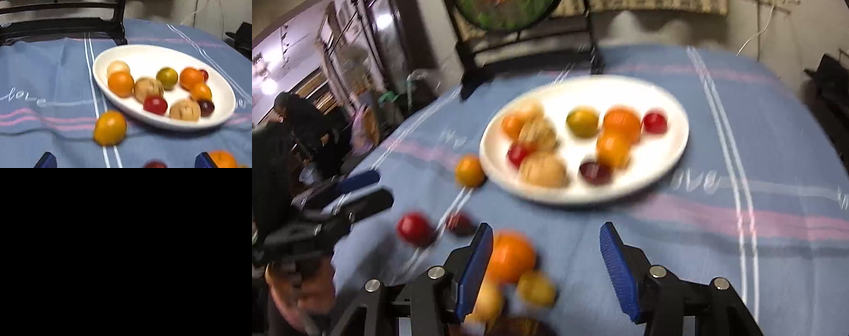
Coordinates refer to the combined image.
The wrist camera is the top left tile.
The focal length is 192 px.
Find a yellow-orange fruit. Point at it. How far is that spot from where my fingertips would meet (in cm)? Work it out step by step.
Where the fingertips would meet: at (124, 152), depth ≈ 13.1 cm
Yellow-orange fruit: at (109, 128), depth ≈ 21.7 cm
Forward = object depth − fingertip depth = 21.7 − 13.1 = 8.6 cm
Right of the fingertips ≈ -1.7 cm
Down from the fingertips ≈ -0.4 cm
Straight-line distance = √(forward² + right² + down²) = √(8.6² + (-1.7)² + (-0.4)²) = 8.8 cm
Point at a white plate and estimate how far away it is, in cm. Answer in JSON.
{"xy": [218, 118], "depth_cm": 24.4}
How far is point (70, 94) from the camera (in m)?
0.297
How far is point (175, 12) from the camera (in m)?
1.154
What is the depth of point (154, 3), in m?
1.099
